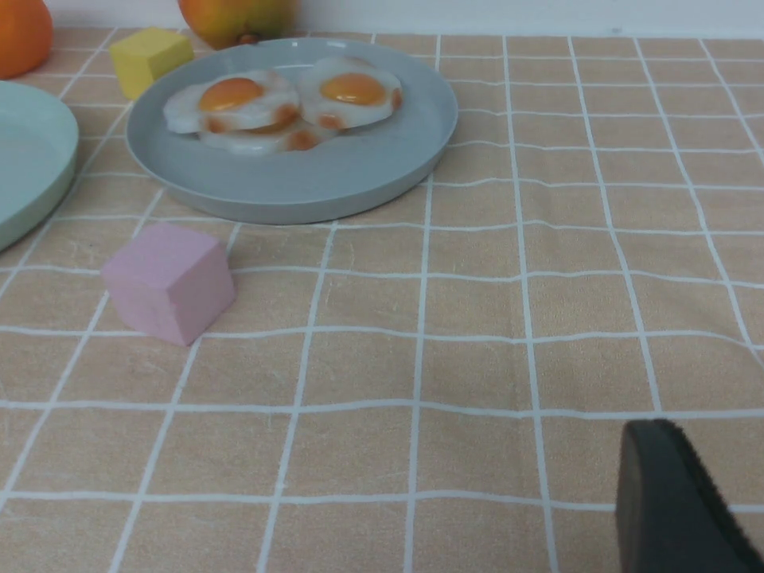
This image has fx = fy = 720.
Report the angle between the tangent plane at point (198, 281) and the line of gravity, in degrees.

About 2 deg

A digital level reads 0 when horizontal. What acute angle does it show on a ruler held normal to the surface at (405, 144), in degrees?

About 88 deg

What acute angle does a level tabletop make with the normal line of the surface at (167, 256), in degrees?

About 89 deg

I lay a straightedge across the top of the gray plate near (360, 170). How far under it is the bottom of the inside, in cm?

About 1.7 centimetres

